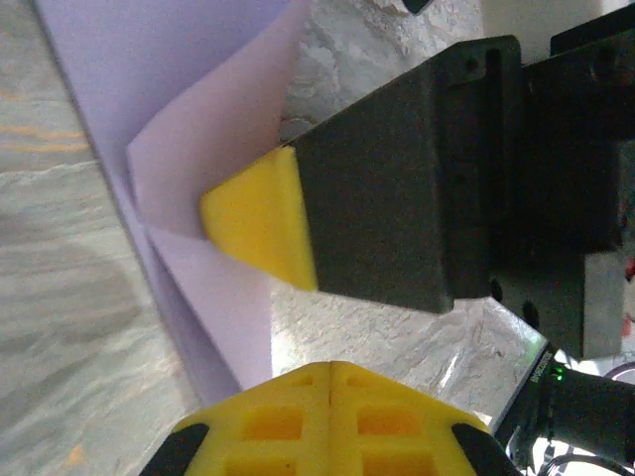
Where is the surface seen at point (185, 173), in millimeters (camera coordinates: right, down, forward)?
(-39, -19, 111)

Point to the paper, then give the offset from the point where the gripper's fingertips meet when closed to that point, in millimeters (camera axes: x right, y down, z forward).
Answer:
[190, 89], offset (-39, -78, 18)

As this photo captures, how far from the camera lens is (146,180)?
10.4 cm

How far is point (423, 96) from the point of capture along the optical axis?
0.078m

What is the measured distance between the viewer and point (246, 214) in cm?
9.7

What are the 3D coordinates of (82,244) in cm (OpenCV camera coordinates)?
(-5.8, 0.1, 9.4)

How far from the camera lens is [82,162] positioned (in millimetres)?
93

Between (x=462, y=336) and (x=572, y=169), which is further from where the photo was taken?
(x=462, y=336)

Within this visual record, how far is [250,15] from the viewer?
0.405ft

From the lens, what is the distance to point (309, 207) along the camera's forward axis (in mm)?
87

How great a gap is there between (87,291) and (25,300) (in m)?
0.013

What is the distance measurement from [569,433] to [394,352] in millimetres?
222

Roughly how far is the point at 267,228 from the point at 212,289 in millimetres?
37

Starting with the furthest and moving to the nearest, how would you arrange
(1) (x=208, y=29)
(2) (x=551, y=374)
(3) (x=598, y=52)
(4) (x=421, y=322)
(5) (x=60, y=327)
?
(2) (x=551, y=374) → (4) (x=421, y=322) → (1) (x=208, y=29) → (5) (x=60, y=327) → (3) (x=598, y=52)

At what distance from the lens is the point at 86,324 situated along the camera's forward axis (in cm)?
9.5

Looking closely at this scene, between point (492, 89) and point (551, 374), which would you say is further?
point (551, 374)

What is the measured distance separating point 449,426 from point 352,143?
2.21 inches

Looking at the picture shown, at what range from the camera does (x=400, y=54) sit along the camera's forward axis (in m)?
0.180
